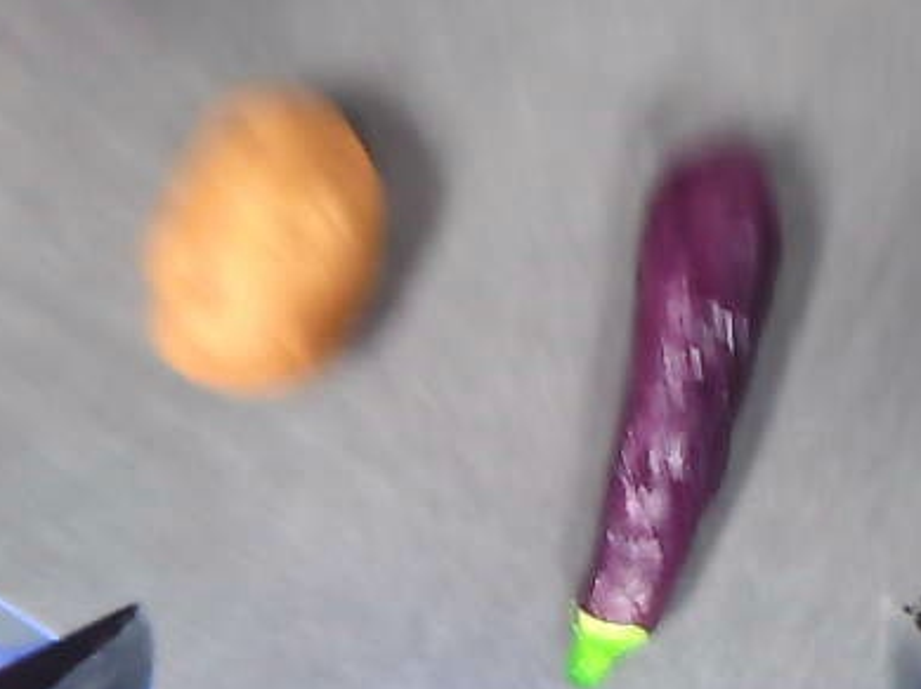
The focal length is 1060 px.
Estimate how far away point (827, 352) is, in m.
0.33
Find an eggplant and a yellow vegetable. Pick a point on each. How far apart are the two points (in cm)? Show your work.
Eggplant: at (709, 253), depth: about 29.6 cm
Yellow vegetable: at (263, 267), depth: about 30.5 cm
Offset in the image plane: about 12.6 cm
Depth offset = 30.5 - 29.6 = 0.9 cm
Distance = sqrt(offset in the image plane^2 + depth offset^2) = sqrt(12.6^2 + 0.9^2) = 12.6 cm
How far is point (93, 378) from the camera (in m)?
0.38
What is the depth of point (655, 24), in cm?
33.2
